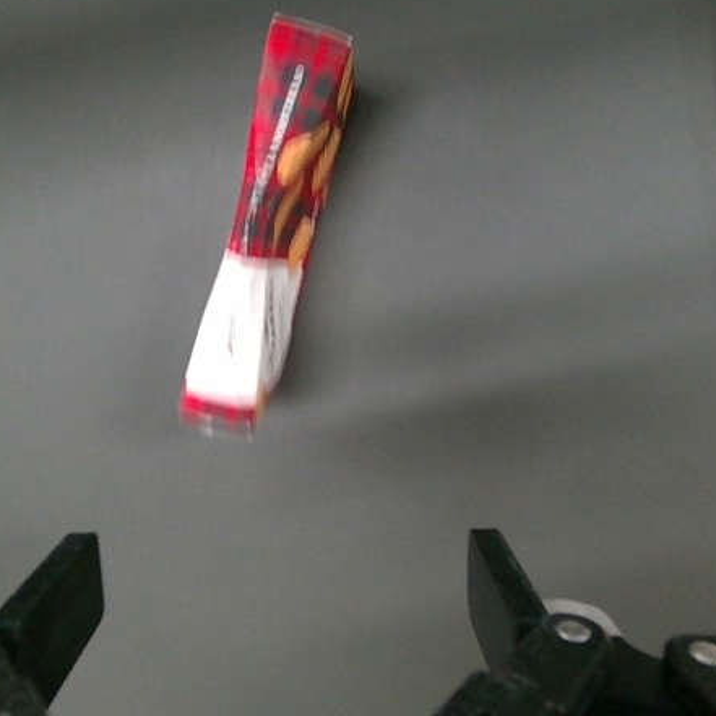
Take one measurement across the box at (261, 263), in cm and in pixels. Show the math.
Physical size ≈ 20.7 cm
Opposite edges: (222, 425), (319, 26)
Apparent size = √((319 − 222)² + (425 − 26)²) = 411 px
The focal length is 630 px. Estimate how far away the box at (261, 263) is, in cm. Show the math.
Depth = focal length × physical size ÷ apparent size = 630 × 20.7 ÷ 411 = 31.7 cm
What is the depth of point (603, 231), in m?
0.413
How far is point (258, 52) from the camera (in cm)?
40.1
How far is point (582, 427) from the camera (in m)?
0.432
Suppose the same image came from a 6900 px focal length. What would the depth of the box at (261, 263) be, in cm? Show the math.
Depth = focal length × physical size ÷ apparent size = 6900 × 20.7 ÷ 411 = 347.5 cm
